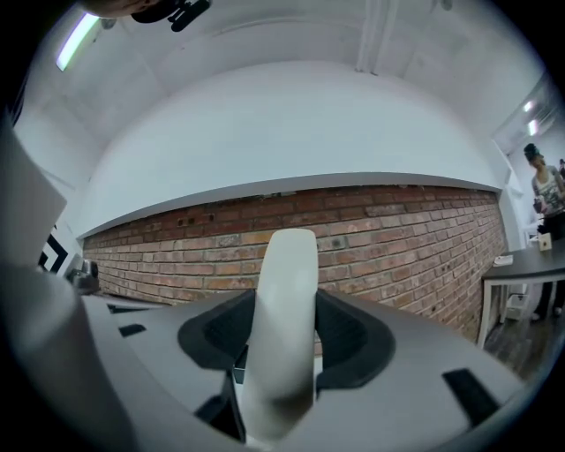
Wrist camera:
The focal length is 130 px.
which one closer to camera, the spot at x=210, y=184 or the spot at x=374, y=213?
(A) the spot at x=210, y=184
(B) the spot at x=374, y=213
A
How far apart are the spot at x=192, y=265 and the spot at x=374, y=213 in real space, point to point?
(A) 412 mm
(B) 871 mm
B
the camera and the spot at x=256, y=142 less than 330 mm apart?
(A) No
(B) Yes
A
Looking at this photo, what's the depth of the spot at x=280, y=210?
(A) 375 mm
(B) 570 mm
(C) 868 mm
(D) 246 mm
B
